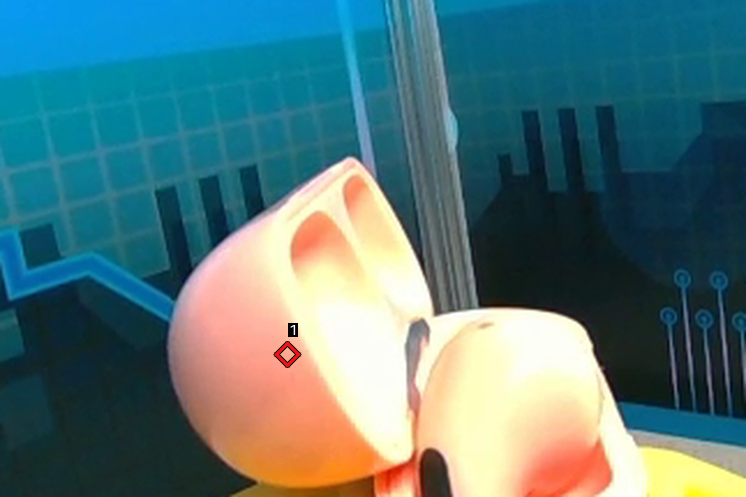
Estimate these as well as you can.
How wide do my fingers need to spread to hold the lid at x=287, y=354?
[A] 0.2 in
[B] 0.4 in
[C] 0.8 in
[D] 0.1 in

C

